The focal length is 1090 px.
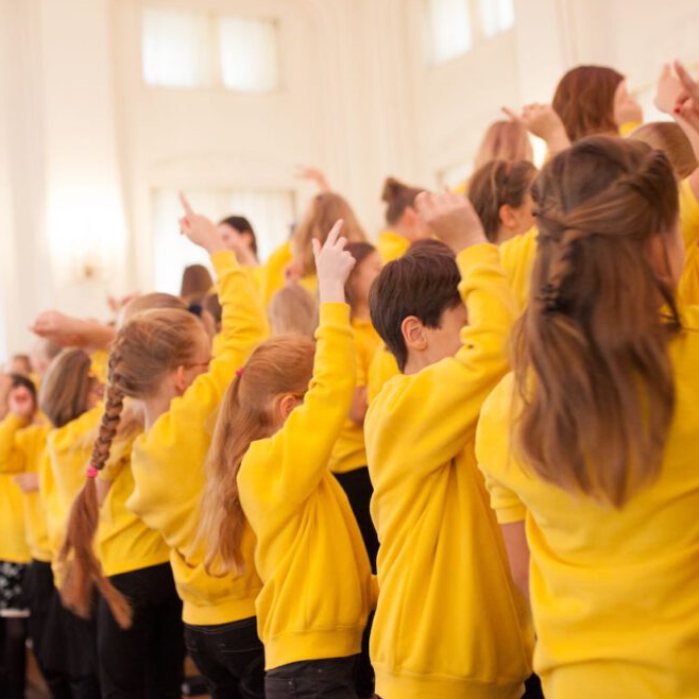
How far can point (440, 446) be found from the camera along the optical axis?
6.76 feet

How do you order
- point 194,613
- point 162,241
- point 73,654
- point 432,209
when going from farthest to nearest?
1. point 162,241
2. point 73,654
3. point 194,613
4. point 432,209

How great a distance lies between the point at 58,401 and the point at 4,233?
603 cm

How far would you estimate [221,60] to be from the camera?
10.4m

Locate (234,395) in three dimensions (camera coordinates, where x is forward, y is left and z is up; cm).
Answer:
(268, 28, -11)

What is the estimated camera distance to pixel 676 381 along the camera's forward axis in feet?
4.93

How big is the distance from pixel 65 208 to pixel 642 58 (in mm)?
4780

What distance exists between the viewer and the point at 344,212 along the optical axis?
4.18 meters

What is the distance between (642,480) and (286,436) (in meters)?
1.10

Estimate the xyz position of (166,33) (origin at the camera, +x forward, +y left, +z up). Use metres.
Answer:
(10.09, 1.69, 2.92)

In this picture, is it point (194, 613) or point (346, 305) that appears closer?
point (346, 305)

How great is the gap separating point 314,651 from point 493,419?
0.97 m

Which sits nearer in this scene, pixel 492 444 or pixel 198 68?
pixel 492 444

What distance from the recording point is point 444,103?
972 centimetres

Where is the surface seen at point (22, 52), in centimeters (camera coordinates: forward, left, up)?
(937, 280, 255)

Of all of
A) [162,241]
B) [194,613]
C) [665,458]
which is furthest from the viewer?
[162,241]

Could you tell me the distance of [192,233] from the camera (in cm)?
321

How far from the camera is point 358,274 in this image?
352cm

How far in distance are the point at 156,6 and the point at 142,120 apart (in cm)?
111

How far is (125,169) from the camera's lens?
9700mm

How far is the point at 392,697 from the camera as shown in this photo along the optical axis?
2.10 meters

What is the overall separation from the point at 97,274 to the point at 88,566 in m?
6.45

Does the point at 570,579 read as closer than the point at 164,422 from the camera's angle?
Yes
